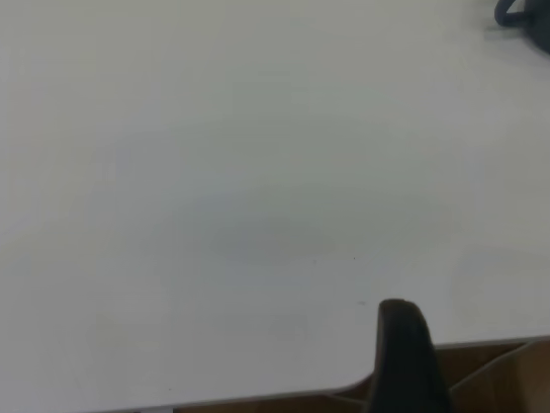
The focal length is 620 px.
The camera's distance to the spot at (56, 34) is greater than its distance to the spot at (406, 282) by 10.9 centimeters.
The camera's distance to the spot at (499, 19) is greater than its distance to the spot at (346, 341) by 10.4 centimeters.
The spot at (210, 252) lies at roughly 49.6 centimeters from the camera.
